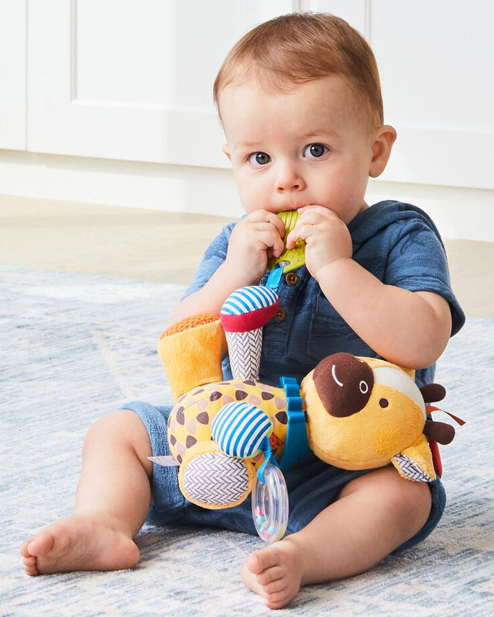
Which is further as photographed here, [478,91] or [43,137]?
[43,137]

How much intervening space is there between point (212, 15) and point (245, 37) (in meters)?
2.52

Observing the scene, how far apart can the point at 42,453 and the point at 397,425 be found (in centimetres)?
55

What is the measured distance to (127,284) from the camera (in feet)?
9.44

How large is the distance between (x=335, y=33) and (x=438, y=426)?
1.04 ft

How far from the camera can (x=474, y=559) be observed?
1.28 meters

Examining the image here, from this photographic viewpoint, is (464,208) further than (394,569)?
Yes

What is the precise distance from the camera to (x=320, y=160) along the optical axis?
1328 mm

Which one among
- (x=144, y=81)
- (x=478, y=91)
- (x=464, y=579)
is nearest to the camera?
(x=464, y=579)

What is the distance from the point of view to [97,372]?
83.0 inches

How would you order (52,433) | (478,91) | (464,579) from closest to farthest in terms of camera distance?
1. (464,579)
2. (52,433)
3. (478,91)

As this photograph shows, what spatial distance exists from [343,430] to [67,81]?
310 cm

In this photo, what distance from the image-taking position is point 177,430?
1247mm

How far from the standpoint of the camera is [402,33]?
3.47 metres

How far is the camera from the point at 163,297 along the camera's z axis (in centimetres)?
273

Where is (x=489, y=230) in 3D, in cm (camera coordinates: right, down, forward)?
(48, -15, 352)

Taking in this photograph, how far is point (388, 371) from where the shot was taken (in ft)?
4.04

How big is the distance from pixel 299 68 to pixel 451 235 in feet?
7.59

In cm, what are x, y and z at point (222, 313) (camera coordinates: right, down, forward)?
(-2, 0, 130)

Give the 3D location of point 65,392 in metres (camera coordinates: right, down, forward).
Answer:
(-0.20, 0.09, 1.98)

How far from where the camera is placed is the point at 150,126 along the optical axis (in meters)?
4.06

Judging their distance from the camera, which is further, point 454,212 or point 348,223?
point 454,212

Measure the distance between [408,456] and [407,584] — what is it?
89 millimetres
